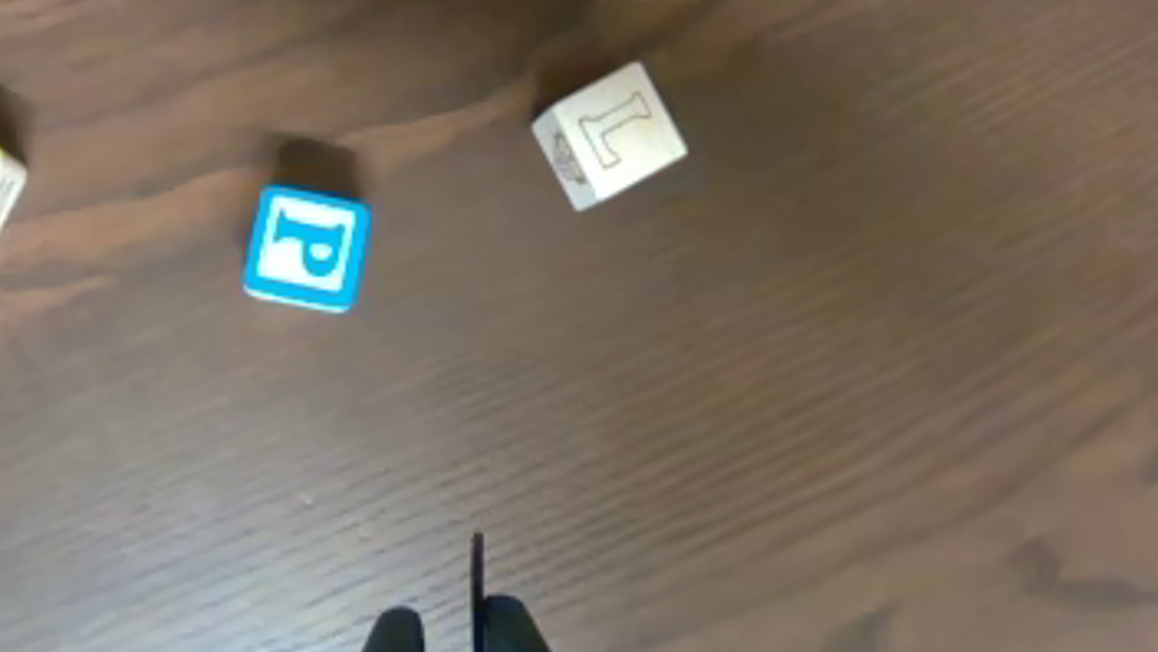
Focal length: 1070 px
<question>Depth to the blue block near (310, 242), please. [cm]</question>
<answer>29.3cm</answer>
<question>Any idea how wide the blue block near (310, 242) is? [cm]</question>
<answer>3.0cm</answer>
